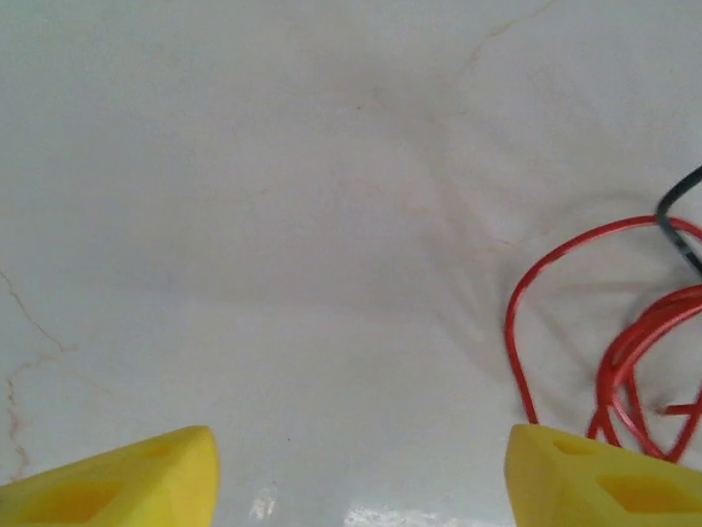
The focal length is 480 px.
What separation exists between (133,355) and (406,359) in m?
0.102

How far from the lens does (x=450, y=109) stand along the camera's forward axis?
0.166 metres

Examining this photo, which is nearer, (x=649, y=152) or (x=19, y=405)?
(x=649, y=152)

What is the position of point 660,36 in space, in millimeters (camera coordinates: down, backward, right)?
(-76, -159, 104)

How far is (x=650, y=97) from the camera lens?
0.159 meters

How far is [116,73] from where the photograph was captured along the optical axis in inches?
7.10

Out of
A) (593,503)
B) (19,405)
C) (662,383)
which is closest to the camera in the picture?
(593,503)

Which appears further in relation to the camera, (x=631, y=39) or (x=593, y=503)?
(x=631, y=39)

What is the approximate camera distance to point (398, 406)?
16.6 centimetres

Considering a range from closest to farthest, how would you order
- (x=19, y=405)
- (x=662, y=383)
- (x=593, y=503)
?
(x=593, y=503)
(x=662, y=383)
(x=19, y=405)

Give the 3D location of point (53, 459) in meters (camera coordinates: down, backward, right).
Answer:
(0.076, -0.181, -0.115)

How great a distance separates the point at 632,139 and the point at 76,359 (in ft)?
0.708

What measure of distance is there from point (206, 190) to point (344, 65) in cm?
6.7

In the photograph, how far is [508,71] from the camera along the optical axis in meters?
0.164

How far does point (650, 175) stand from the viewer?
0.520ft

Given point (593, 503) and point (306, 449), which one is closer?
point (593, 503)

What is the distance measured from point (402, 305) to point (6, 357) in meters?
0.155

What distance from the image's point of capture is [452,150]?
16.6 centimetres

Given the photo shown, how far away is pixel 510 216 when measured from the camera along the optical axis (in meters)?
0.163

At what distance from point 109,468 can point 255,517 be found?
4.56 inches

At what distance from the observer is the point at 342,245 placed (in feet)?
0.556

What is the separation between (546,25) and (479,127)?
1.63 inches

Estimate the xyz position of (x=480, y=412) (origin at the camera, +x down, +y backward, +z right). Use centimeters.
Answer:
(5.2, -16.3, 4.5)
